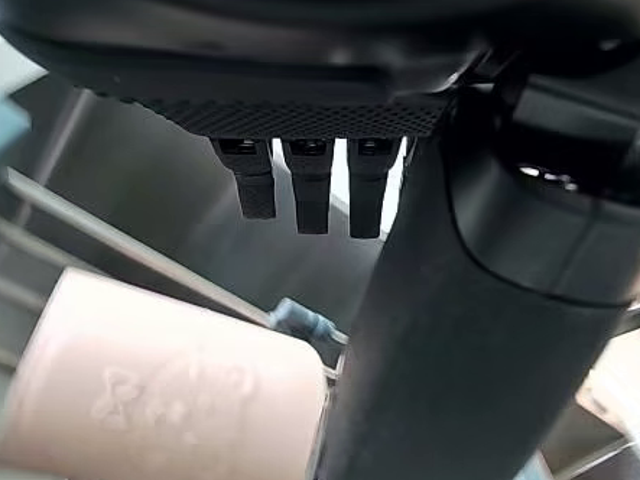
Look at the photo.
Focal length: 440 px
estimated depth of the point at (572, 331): 2.5 inches
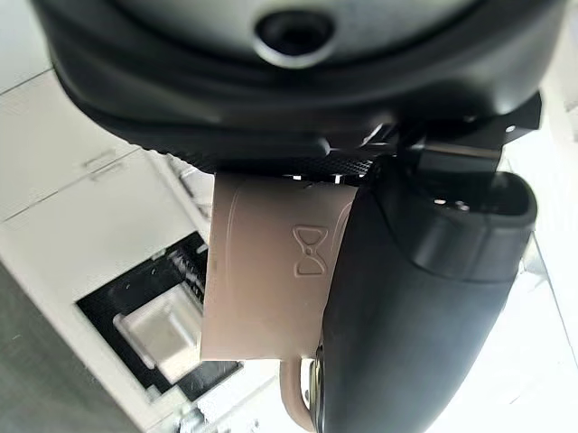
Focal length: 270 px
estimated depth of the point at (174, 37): 1.7 inches
